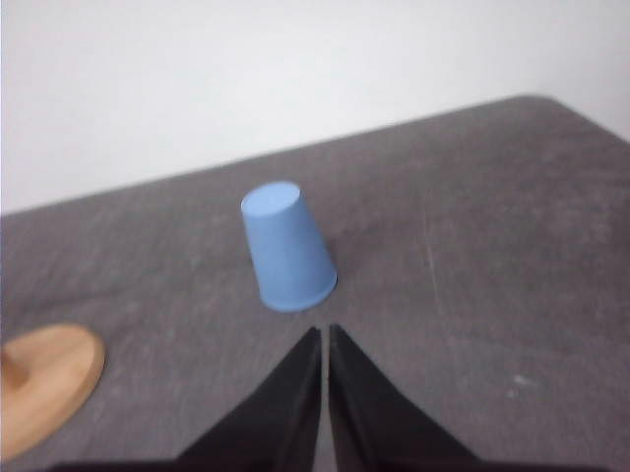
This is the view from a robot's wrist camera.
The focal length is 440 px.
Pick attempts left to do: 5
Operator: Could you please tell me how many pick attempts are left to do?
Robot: 5 pick attempts.
Operator: Between the upturned cup located at (285,247) and the spot at pixel (191,33), how much farther out is the latter (centimeters)? Roughly is fine.
Robot: 25
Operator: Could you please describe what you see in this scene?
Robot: A blue, tapered cup stands upside down on a dark grey surface with a pale background behind it. At the left edge, part of a round, light brown wooden-looking object is in view. Dark gripper parts show at the bottom of the picture.
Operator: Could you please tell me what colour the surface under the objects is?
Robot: Dark grey.
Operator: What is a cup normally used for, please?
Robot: Holding drinks.
Operator: Camera-to-spot at pixel (14,317) range (centimeters)? Roughly is fine.
Robot: 52
